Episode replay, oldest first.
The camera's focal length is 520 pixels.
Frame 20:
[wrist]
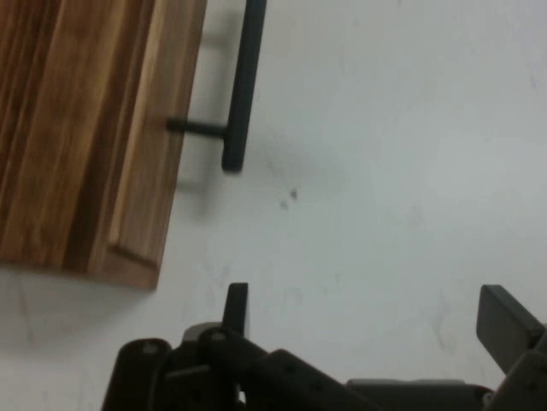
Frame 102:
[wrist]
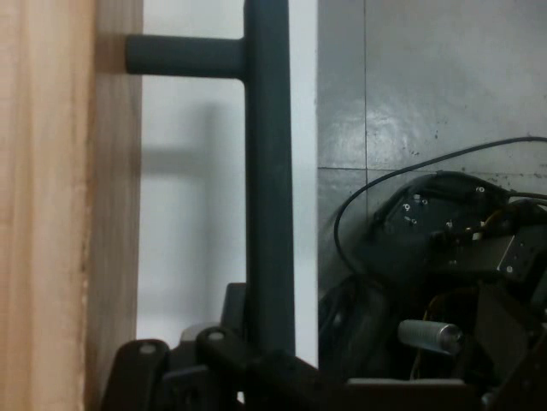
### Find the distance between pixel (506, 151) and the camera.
0.927 m or so.

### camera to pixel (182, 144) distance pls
0.260 m.

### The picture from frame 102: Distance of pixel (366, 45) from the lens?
Its depth is about 0.916 m.

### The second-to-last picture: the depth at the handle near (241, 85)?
The depth is 0.333 m.

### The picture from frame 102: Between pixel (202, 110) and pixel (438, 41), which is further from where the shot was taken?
My answer is pixel (438, 41).

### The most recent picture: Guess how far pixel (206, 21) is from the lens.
It's about 0.268 m away.

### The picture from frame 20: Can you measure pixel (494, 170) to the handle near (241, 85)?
0.213 m

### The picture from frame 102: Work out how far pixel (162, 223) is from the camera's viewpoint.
Looks like 0.254 m.

